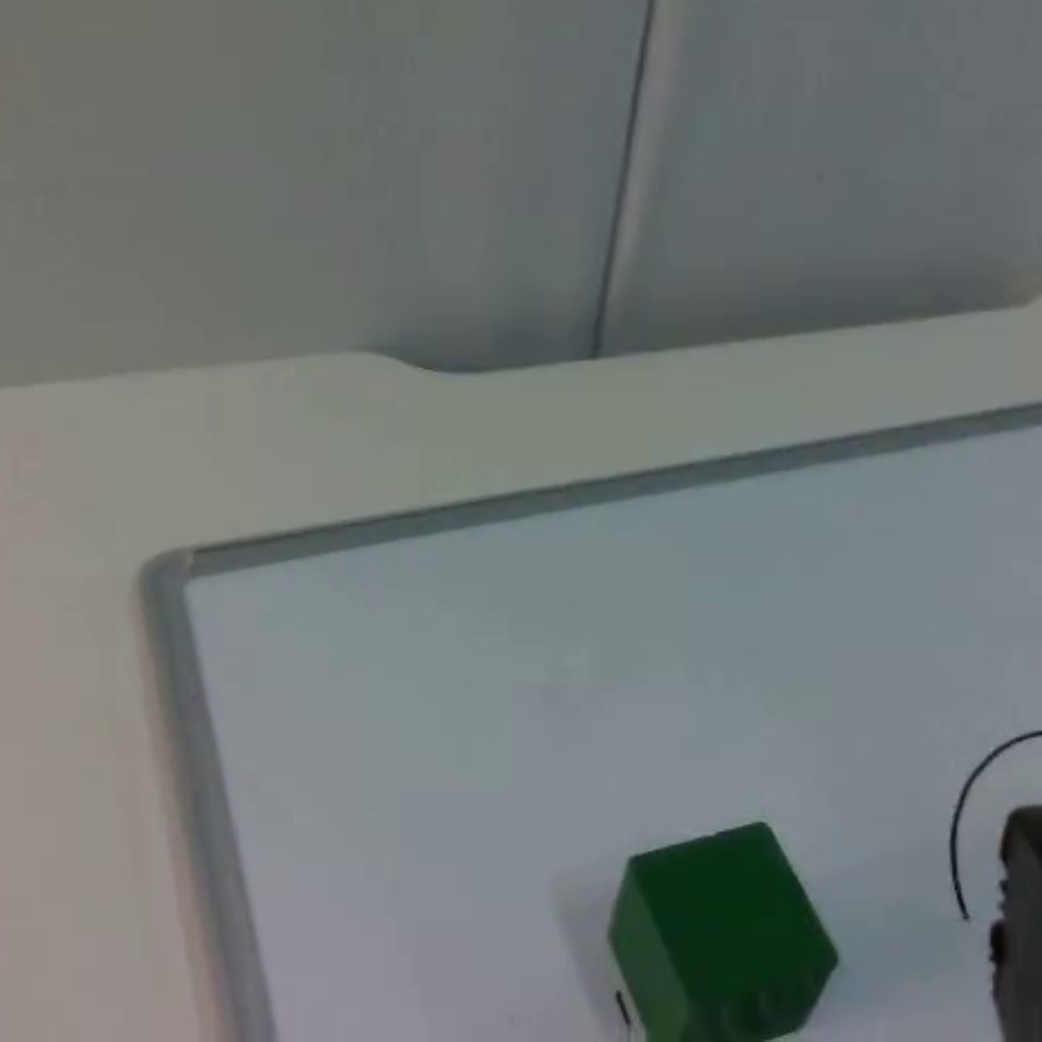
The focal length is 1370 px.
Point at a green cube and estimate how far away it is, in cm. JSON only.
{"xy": [727, 957], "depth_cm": 39.9}
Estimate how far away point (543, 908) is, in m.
0.462
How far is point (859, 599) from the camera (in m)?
0.583
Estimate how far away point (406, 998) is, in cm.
43.6
